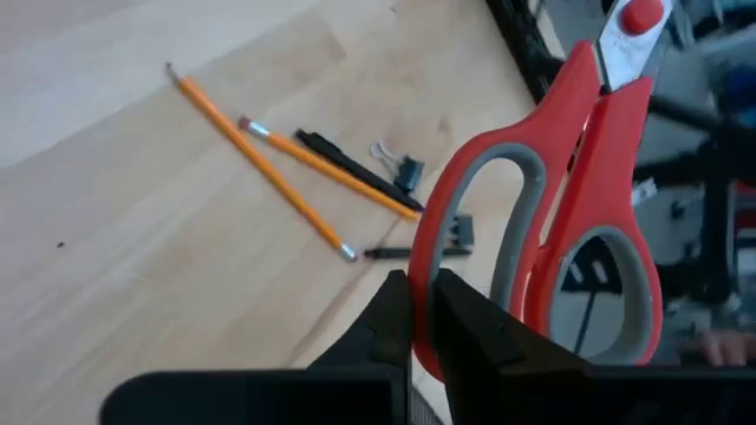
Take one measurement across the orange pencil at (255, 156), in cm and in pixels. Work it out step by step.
True size ~ 19.0 cm
Edge pixels: (167, 64), (354, 260)
Size in the image = sqrt((354 - 167)**2 + (260 - 64)**2) = 271 px
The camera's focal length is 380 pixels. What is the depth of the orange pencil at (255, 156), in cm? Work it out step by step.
Depth = focal length * true size / size in the image = 380 * 19.0 / 271 = 26.6 cm
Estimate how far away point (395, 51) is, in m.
0.382
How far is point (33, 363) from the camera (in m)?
0.185
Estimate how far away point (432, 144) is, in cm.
40.1
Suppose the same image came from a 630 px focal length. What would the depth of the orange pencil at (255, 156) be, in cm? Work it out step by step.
Depth = focal length * true size / size in the image = 630 * 19.0 / 271 = 44.2 cm
